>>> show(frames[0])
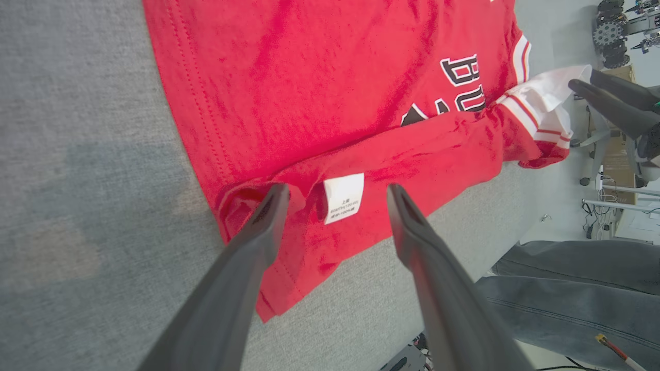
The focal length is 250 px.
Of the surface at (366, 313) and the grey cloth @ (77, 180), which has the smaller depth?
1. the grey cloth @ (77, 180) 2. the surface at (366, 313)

1

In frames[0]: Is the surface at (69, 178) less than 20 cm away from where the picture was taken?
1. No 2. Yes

2

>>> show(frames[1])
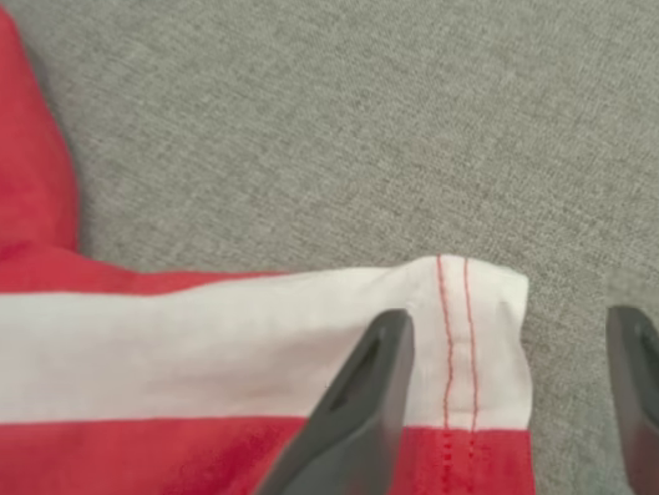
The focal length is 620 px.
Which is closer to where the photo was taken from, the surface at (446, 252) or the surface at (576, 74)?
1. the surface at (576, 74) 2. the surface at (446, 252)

2

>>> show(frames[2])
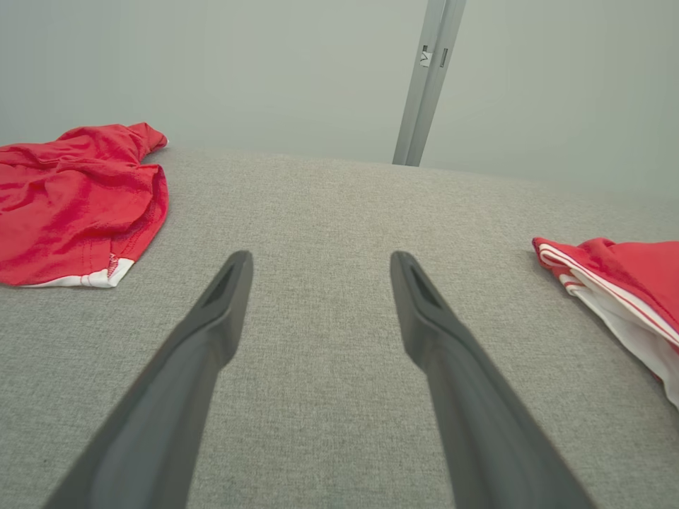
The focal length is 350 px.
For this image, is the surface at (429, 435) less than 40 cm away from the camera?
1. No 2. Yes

2

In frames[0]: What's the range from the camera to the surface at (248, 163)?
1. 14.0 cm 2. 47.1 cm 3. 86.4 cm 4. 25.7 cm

1

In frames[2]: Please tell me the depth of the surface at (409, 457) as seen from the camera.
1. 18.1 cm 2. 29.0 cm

1

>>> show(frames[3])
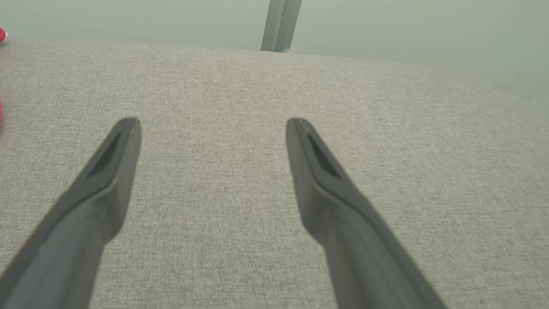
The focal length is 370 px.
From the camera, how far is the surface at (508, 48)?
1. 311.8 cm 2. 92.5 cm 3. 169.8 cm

2

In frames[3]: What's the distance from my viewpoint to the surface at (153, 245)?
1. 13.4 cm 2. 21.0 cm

2

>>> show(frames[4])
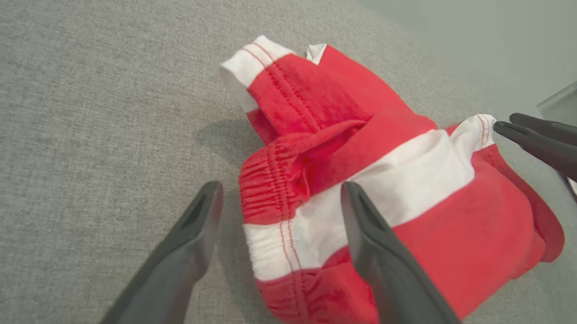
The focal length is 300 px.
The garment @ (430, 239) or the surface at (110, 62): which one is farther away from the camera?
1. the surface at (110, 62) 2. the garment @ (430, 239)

1

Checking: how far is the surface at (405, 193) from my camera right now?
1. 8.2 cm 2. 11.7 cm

2

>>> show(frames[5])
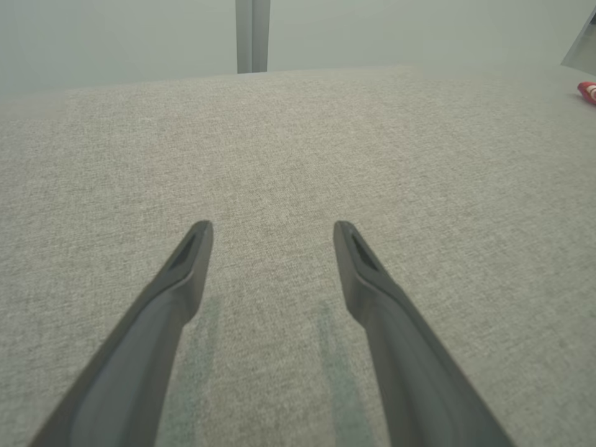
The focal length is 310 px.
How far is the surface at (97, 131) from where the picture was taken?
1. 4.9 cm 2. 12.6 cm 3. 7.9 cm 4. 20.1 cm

4

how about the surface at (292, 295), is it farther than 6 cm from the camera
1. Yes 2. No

1

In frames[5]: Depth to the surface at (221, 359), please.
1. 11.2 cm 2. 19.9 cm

1

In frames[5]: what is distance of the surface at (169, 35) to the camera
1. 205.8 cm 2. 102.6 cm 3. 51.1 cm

3

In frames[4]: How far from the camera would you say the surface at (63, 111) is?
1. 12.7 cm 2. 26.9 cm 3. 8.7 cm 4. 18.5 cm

1

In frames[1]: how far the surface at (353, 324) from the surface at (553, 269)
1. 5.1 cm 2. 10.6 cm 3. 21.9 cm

1

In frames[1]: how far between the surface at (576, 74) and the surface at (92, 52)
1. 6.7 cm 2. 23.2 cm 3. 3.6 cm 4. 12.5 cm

4

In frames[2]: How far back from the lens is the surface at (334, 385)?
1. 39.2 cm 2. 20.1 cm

2

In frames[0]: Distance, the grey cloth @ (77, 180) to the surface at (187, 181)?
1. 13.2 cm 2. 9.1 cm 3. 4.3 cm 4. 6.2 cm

3

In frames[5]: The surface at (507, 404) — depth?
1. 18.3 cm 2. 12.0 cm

2

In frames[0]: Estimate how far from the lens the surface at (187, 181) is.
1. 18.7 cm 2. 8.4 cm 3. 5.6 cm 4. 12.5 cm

4

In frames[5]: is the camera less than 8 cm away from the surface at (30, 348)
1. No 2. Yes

1

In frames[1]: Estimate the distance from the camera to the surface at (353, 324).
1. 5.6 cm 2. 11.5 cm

2

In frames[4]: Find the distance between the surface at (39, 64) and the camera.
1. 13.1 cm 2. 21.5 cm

1

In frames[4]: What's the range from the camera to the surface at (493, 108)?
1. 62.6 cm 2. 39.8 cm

2

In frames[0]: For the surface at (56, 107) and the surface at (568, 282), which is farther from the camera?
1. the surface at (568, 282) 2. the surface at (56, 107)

1

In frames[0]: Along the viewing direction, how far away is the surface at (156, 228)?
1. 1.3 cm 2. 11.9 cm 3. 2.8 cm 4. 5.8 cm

2

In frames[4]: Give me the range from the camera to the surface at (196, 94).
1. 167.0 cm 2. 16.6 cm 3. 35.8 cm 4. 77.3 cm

2

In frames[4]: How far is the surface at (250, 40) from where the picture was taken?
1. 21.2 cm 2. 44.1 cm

1

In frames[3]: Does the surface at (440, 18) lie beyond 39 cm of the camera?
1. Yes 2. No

1

